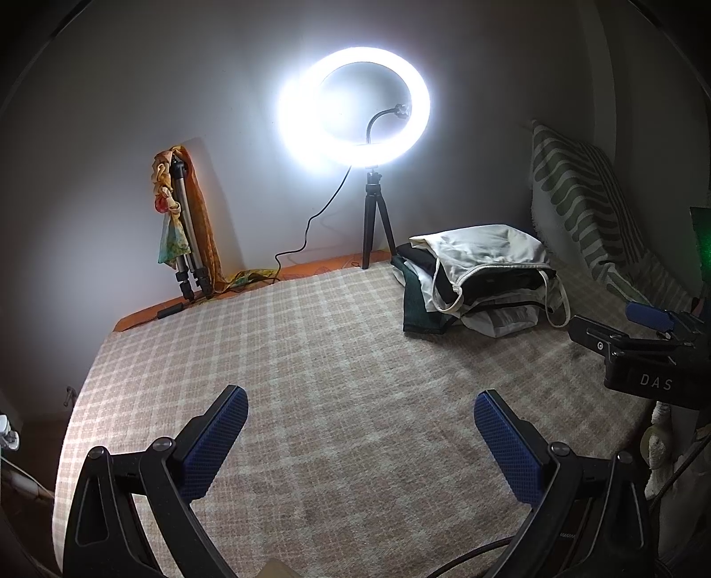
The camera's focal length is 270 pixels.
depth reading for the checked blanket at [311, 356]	38 centimetres
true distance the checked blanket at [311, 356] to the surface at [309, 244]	33 centimetres
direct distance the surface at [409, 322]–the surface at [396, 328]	3 centimetres
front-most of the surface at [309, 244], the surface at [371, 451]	the surface at [371, 451]
